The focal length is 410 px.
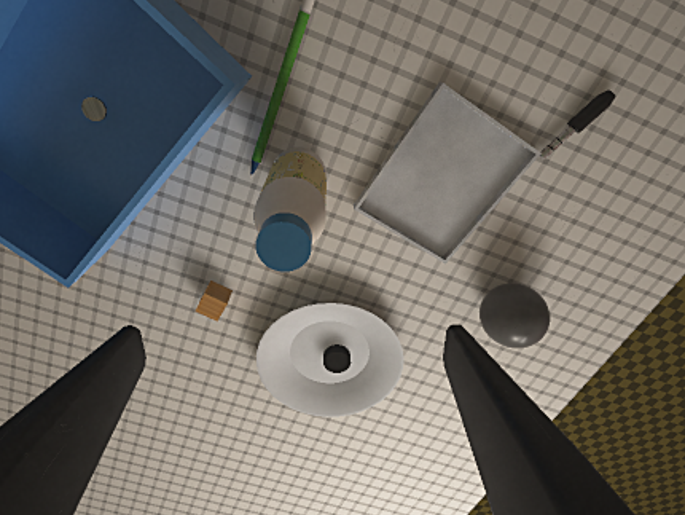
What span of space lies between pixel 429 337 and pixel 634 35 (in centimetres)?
29.3

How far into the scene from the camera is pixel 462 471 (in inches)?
20.48

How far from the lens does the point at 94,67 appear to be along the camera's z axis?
0.290 metres

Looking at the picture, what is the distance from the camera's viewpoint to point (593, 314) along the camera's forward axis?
1.361ft

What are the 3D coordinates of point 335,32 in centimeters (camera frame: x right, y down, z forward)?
(-0.6, -16.1, 28.9)

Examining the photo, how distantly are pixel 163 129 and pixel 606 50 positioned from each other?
334 mm

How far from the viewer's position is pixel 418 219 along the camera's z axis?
357mm

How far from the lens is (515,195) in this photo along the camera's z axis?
0.353 m

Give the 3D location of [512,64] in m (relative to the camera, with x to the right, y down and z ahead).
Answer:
(0.124, -0.142, 0.304)

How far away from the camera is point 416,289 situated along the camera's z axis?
394mm

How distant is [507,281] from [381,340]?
129mm

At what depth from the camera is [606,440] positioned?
192.1cm

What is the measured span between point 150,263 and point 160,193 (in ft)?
0.233

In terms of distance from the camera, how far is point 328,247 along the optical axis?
370mm
